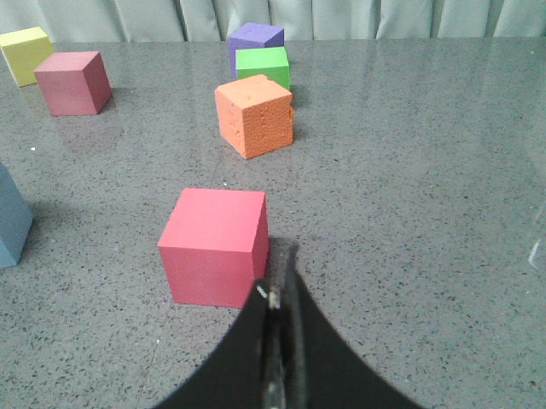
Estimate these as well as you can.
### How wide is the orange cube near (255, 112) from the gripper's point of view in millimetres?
That'd be about 84 mm.

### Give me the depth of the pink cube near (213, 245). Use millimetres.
Depth: 266 mm.

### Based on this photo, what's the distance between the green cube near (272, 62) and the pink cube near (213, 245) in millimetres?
299 mm

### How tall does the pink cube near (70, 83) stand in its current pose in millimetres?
Its top is 61 mm up.

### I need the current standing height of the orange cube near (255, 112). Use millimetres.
It stands 61 mm high.

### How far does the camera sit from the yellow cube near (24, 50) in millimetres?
Approximately 595 mm.

